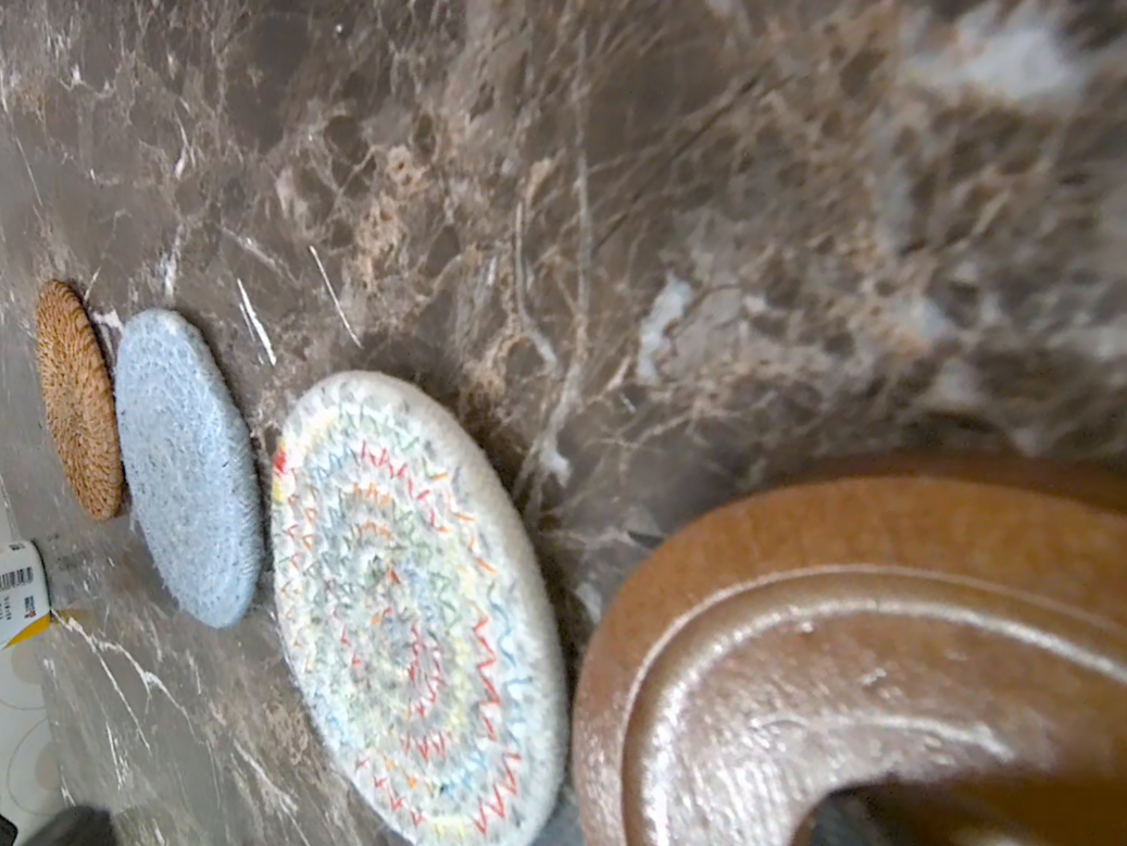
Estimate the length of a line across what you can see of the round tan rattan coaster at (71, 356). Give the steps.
Actual size ≈ 10.3 cm
Opposite edges: (58, 281), (100, 519)
Size in pixels = √((100 - 58)² + (519 - 281)²) = 242 px
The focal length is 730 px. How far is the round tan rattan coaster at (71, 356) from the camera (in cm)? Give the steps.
Depth = focal length × actual size / size in pixels = 730 × 10.3 / 242 = 31.1 cm
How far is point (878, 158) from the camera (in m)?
0.082
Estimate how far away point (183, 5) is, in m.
0.198
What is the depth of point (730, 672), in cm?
9.7
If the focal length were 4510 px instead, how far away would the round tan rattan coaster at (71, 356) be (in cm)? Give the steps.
Depth = focal length × actual size / size in pixels = 4510 × 10.3 / 242 = 192.0 cm
